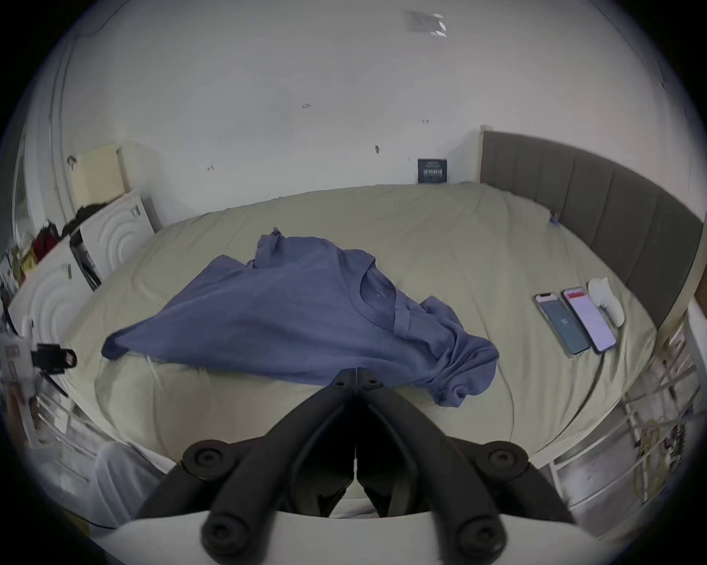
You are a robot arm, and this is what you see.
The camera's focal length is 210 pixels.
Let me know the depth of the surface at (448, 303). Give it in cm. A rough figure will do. Depth: 33cm.
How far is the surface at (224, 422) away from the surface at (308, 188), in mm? approx 1152mm
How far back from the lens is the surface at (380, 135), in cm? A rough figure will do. That's 94cm.
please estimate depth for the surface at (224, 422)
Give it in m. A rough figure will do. About 0.20m from the camera.
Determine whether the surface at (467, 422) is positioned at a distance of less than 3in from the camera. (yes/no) No.
